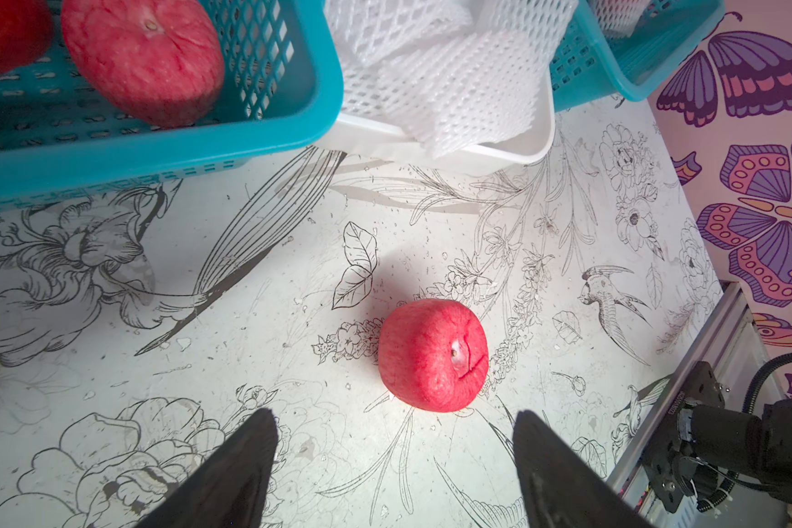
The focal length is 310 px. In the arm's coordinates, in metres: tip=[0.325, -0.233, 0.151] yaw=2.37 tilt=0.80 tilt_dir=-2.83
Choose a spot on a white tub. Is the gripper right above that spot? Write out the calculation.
White tub: pixel (495, 152)
Spot straight below the gripper: (311, 370)
Offset right in the image ≈ 0.119 m
Offset up in the image ≈ 0.153 m
Image right, in the arm's axes = (cos(yaw), sin(yaw)) = (cos(2.37), sin(2.37)) = (-0.717, 0.697)
Image up, in the arm's axes = (-sin(yaw), cos(yaw)) = (-0.697, -0.717)
Move = offset right · image right + offset up · image up = 0.119 · (-0.717, 0.697) + 0.153 · (-0.697, -0.717) = (-0.192, -0.027) m
Goal = tip + move = (0.325, -0.233) + (-0.192, -0.027) = (0.133, -0.260) m
Distance to move = √((-0.192)² + (-0.027)²) = 0.194 m
Lined up (within 0.02 m)? 0.194 ≥ 0.02, so no
